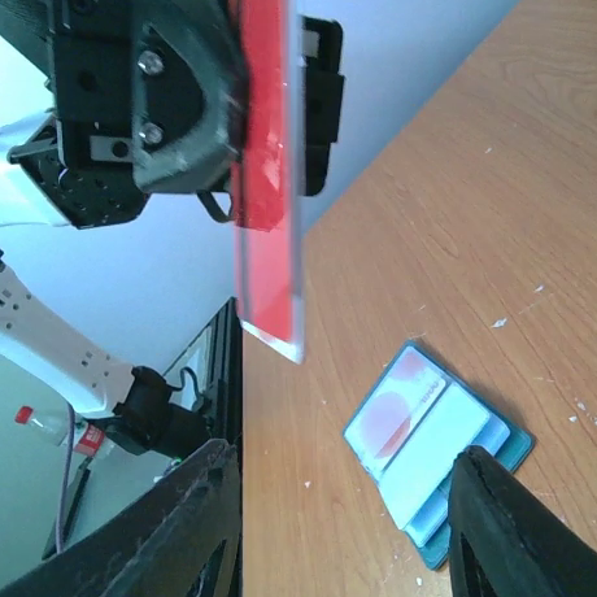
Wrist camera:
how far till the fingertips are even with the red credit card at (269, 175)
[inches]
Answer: About 1.1 in.
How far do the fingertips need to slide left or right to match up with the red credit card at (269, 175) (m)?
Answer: Left by 0.016 m.
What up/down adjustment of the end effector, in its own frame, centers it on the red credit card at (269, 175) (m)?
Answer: Up by 0.047 m.
